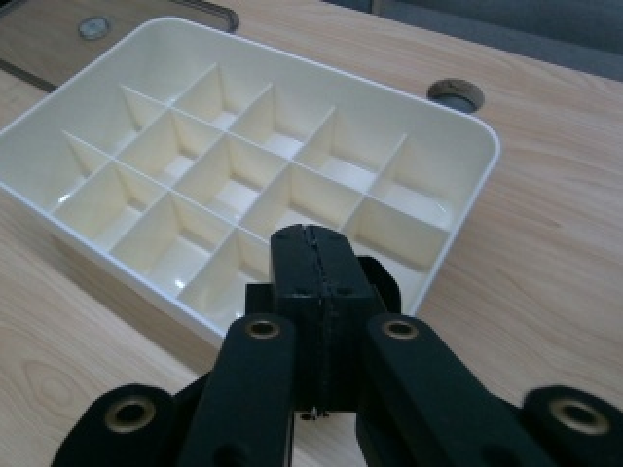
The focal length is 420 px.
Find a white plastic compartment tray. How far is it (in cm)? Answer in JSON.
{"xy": [215, 166], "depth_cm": 32.5}
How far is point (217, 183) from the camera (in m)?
0.337
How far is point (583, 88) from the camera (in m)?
0.372
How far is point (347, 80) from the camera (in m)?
0.296
